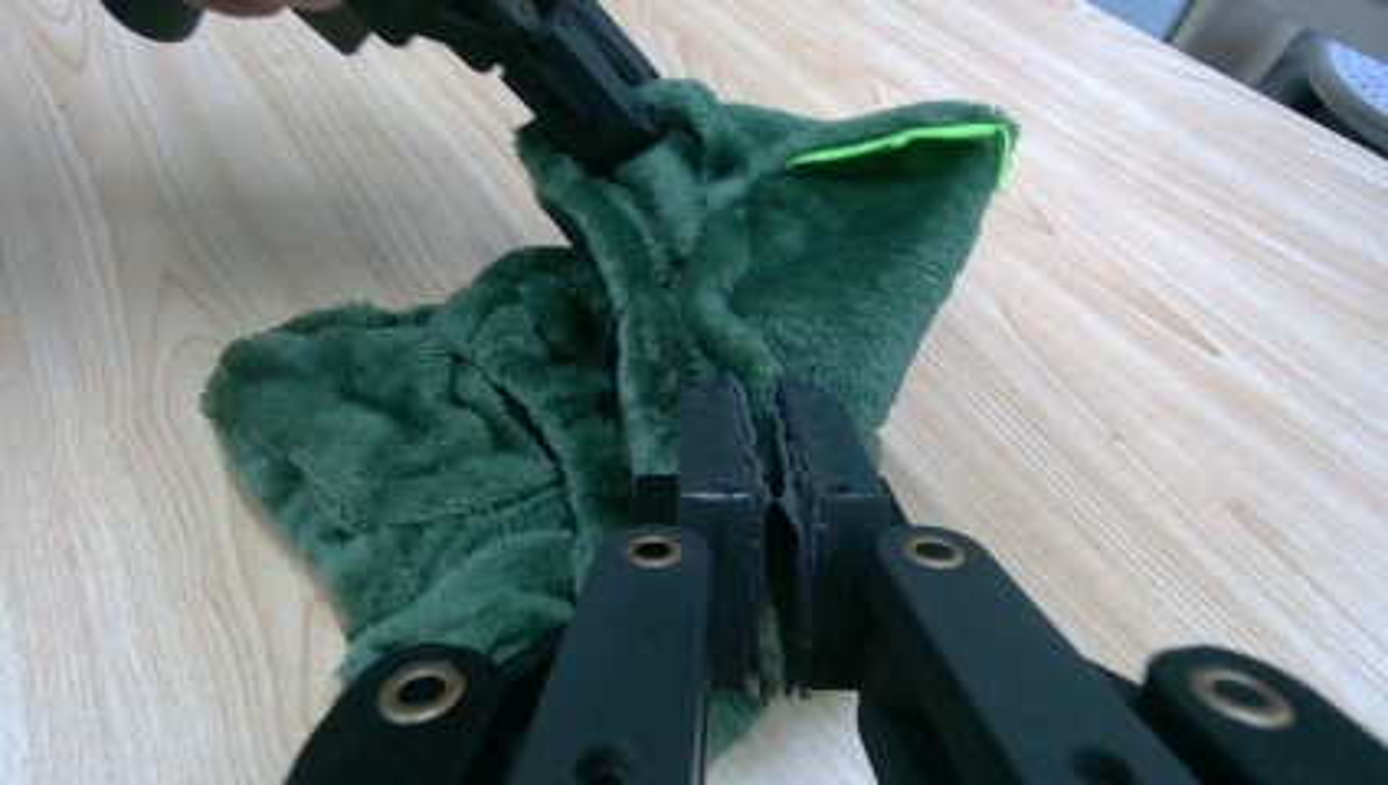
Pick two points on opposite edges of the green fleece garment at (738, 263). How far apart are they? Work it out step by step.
Real span ≈ 18.4 cm
Endpoints: (284, 528), (996, 113)
Apparent span = √((996 - 284)² + (528 - 113)²) = 824 px
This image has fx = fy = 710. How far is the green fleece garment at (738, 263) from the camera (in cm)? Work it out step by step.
Distance = focal length × real span / apparent span = 710 × 18.4 / 824 = 15.9 cm
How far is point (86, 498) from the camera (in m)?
0.178
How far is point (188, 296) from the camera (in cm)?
22.1
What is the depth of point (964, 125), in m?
0.141
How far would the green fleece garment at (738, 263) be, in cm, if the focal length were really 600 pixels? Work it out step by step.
Distance = focal length × real span / apparent span = 600 × 18.4 / 824 = 13.4 cm
